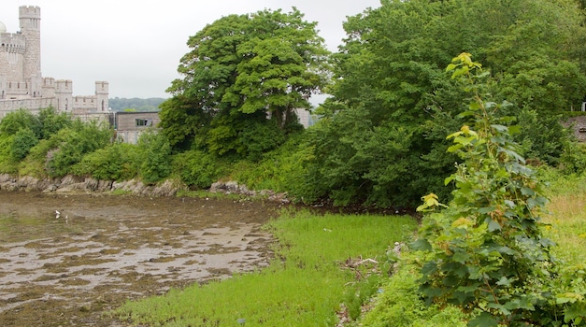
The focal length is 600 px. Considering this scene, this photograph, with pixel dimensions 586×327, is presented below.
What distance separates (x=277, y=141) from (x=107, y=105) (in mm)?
41774

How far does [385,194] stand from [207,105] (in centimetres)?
2020

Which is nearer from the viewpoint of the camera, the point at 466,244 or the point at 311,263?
the point at 466,244

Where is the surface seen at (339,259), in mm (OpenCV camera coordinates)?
(1400, 2860, 18013)

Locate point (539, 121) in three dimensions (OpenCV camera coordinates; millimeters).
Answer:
(10126, -1710, 24422)

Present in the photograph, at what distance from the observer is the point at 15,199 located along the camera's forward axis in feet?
142

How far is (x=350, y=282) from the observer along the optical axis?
14.4m

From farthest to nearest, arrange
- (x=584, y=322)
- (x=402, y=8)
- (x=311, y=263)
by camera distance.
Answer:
(x=402, y=8) → (x=311, y=263) → (x=584, y=322)

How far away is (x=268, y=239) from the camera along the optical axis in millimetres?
23763

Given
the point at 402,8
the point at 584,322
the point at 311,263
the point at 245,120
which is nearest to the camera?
the point at 584,322

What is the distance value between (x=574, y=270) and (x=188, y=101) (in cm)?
4132

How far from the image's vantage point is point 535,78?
24.2 m

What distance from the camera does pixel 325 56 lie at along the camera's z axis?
42.0 meters

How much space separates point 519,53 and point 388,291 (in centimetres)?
1855

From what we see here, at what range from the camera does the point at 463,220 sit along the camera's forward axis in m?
4.28

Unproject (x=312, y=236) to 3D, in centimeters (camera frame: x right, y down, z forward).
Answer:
(74, 274, 2253)

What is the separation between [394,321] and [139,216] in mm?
25664

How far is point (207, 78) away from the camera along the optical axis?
4074 cm

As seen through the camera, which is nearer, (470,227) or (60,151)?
(470,227)

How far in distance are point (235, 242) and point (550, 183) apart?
1178cm

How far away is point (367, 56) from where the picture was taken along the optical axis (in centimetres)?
2864

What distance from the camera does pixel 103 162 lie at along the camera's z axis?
153 feet
